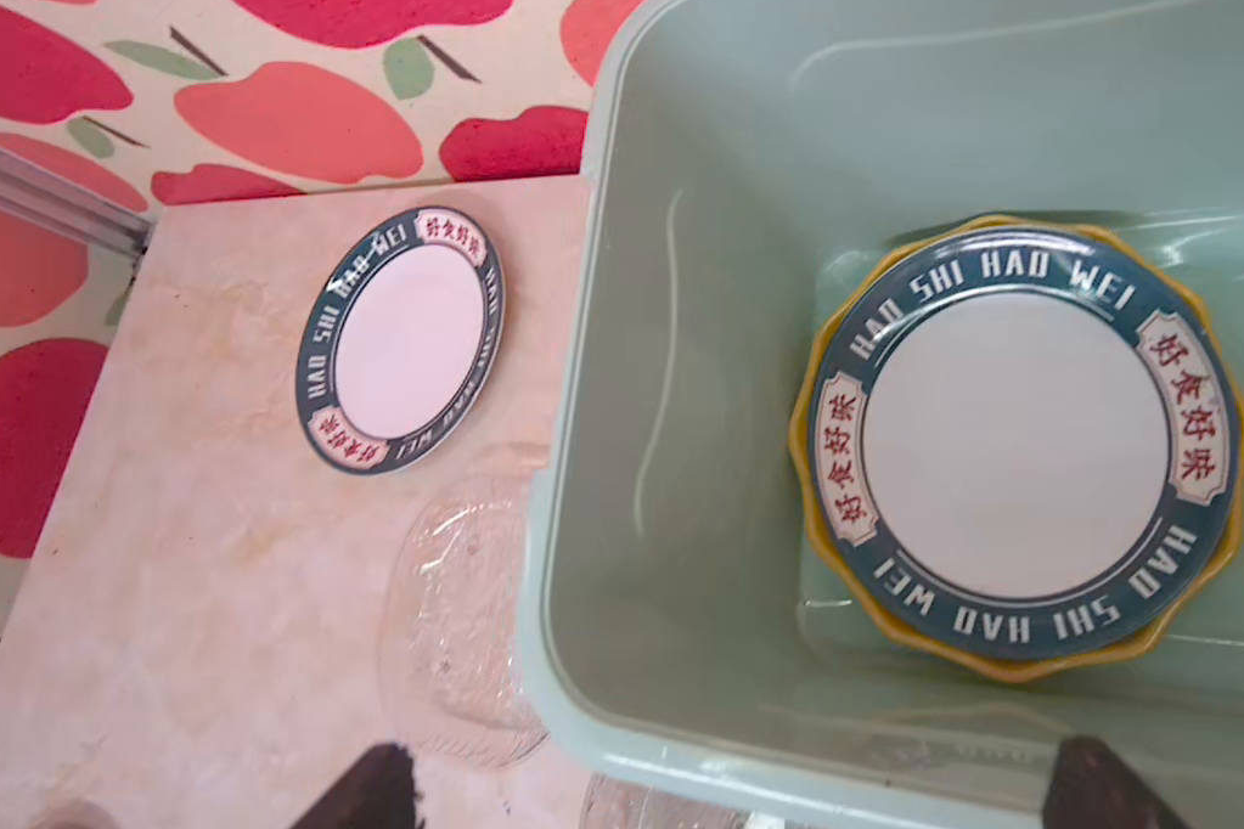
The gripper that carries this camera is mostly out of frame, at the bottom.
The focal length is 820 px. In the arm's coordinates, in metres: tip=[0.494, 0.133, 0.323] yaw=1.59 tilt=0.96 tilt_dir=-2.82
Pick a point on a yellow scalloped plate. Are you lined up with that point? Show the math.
Yellow scalloped plate: pixel (815, 528)
Spot straight below the gripper: (931, 747)
Error right in the image ≈ -0.068 m
Error up in the image ≈ 0.083 m
Image right, in the arm's axes = (cos(yaw), sin(yaw)) = (cos(1.59), sin(1.59)) = (-0.019, 1.000)
Image up, in the arm's axes = (-sin(yaw), cos(yaw)) = (-1.000, -0.019)
Move = error right × image right + error up × image up = -0.068 × (-0.019, 1.000) + 0.083 × (-1.000, -0.019) = (-0.082, -0.070) m
Goal = tip + move = (0.494, 0.133) + (-0.082, -0.070) = (0.412, 0.063) m
Length of the move = √((-0.082)² + (-0.070)²) = 0.108 m
Lined up (within 0.02 m)? 0.108 ≥ 0.02, so no
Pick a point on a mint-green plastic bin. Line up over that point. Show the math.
Mint-green plastic bin: pixel (685, 153)
Spot straight below the gripper: (931, 747)
Error right in the image ≈ -0.078 m
Error up in the image ≈ 0.203 m
Image right, in the arm's axes = (cos(yaw), sin(yaw)) = (cos(1.59), sin(1.59)) = (-0.019, 1.000)
Image up, in the arm's axes = (-sin(yaw), cos(yaw)) = (-1.000, -0.019)
Move = error right × image right + error up × image up = -0.078 × (-0.019, 1.000) + 0.203 × (-1.000, -0.019) = (-0.202, -0.082) m
Goal = tip + move = (0.494, 0.133) + (-0.202, -0.082) = (0.292, 0.051) m
Length of the move = √((-0.202)² + (-0.082)²) = 0.218 m
Lined up before moving (within 0.02 m)? 0.218 ≥ 0.02, so no
